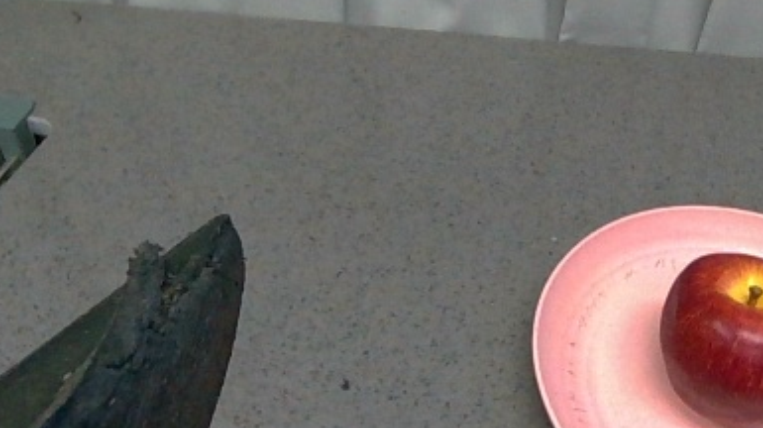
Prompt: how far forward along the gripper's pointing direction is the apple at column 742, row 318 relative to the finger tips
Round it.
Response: 7 in.

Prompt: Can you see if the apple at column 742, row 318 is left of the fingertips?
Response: Nope.

